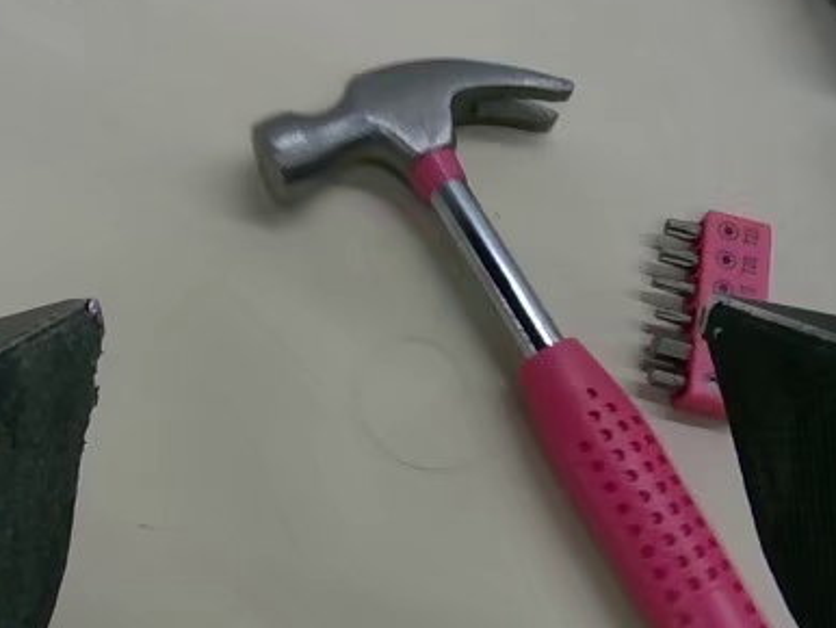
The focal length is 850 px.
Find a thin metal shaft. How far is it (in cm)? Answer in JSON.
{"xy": [471, 228], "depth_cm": 18.7}
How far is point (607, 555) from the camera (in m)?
0.167
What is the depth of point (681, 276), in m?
0.193
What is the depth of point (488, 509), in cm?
16.9
